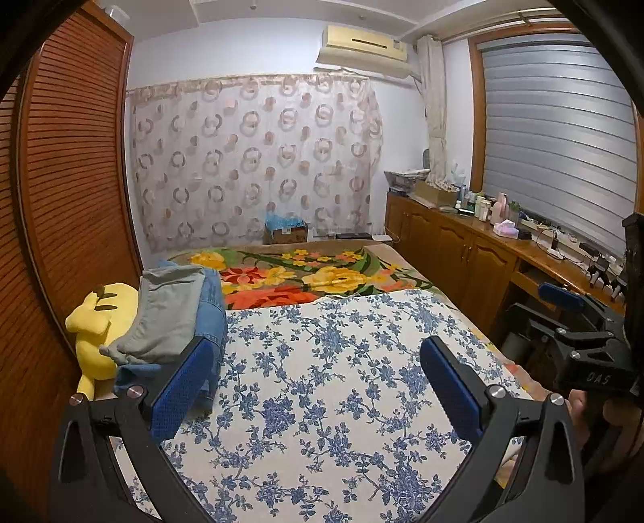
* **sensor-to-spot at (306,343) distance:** 45 centimeters
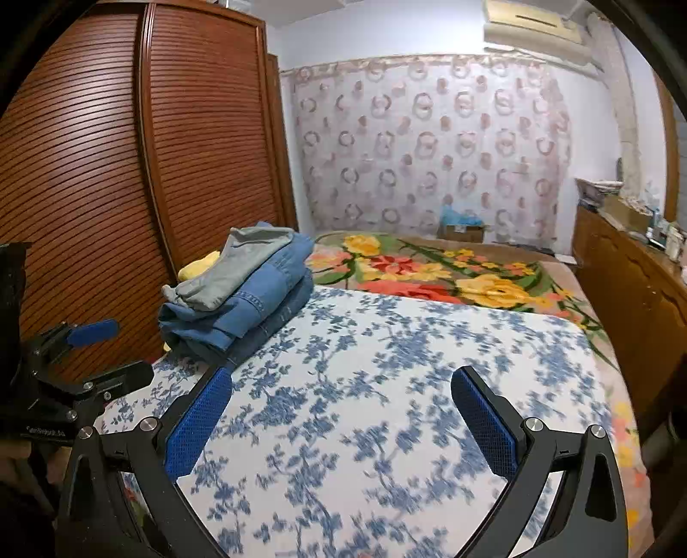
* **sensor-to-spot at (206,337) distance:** 39 centimeters
